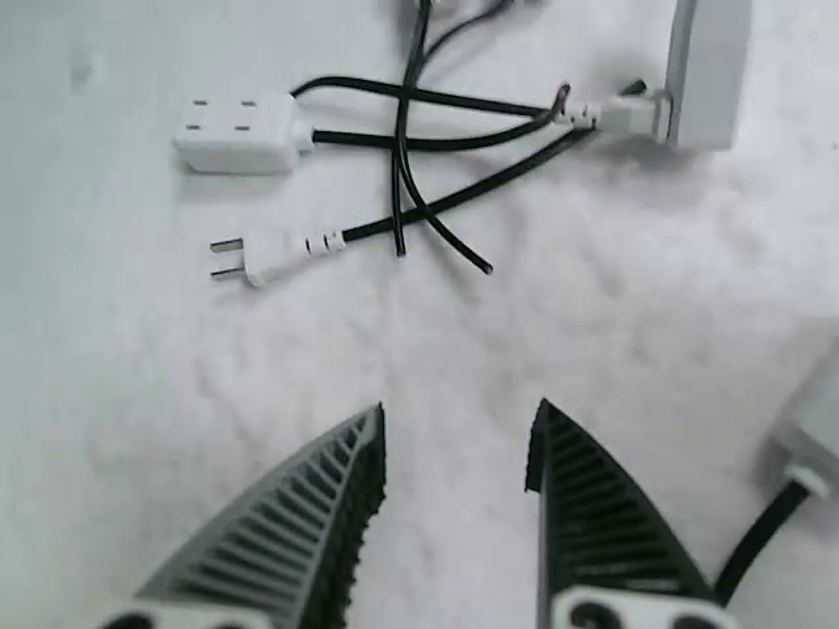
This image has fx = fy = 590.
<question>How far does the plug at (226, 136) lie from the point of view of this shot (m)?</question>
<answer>0.24 meters from the camera.</answer>
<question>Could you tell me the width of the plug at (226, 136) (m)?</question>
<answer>0.03 meters, roughly.</answer>
